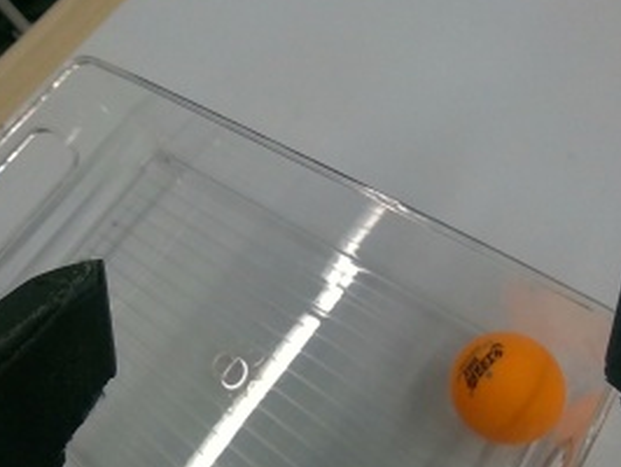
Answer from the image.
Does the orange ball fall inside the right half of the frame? Yes
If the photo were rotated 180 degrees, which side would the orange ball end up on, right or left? Left
